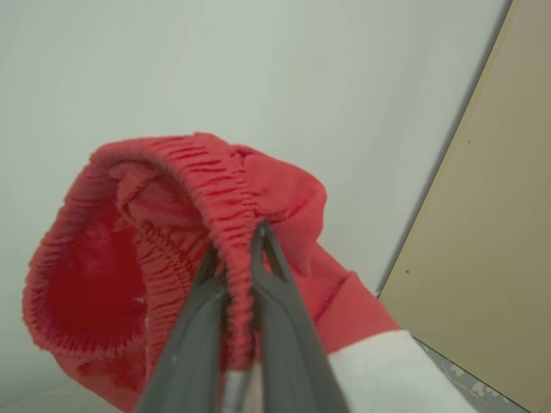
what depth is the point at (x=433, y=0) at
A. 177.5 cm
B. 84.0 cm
B

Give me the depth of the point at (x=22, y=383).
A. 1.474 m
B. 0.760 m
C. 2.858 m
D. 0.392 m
D

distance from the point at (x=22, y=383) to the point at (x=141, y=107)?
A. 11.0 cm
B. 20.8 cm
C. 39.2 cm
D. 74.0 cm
C

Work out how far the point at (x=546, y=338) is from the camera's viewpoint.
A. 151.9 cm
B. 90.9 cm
B

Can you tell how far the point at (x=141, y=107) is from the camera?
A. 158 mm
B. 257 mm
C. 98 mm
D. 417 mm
D

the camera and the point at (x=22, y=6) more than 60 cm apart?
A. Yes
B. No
B

